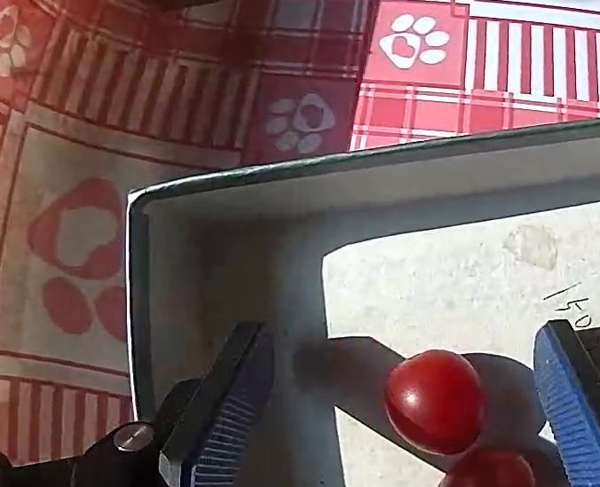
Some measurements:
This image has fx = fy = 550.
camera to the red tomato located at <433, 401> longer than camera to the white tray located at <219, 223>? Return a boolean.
False
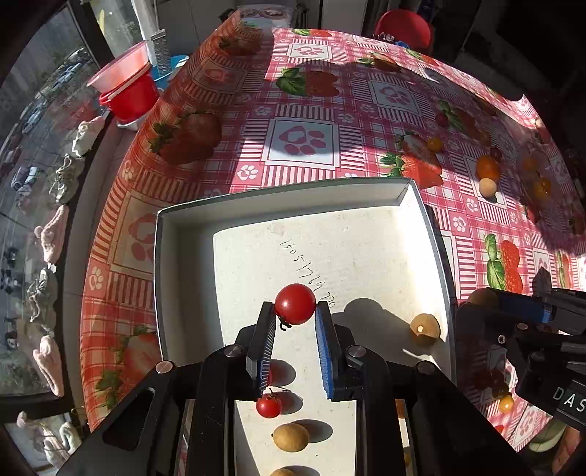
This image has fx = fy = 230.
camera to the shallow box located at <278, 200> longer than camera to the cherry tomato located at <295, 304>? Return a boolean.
True
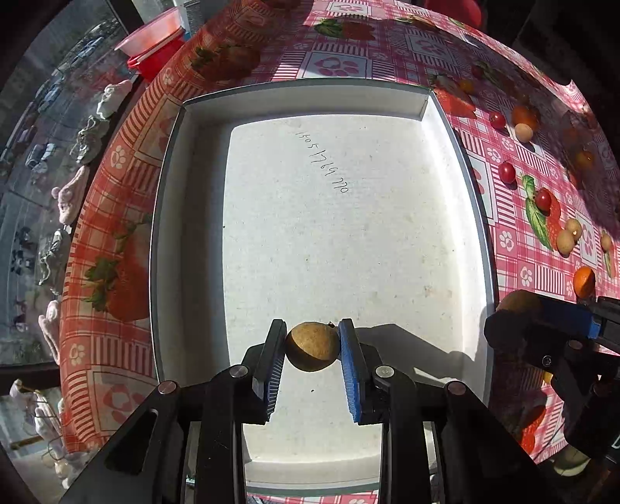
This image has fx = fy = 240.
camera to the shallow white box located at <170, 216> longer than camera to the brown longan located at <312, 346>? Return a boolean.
True
